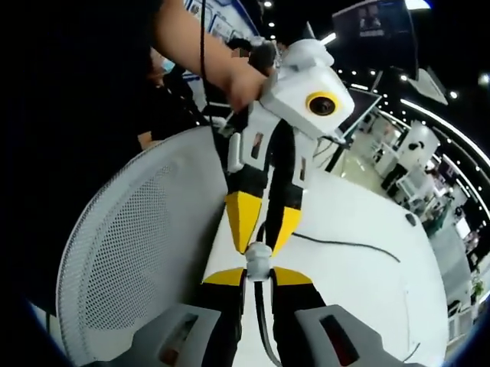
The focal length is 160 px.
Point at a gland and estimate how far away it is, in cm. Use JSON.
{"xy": [259, 261], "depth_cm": 11.5}
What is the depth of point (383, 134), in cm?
360.8
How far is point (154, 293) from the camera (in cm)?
16.2
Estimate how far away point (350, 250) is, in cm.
34.2
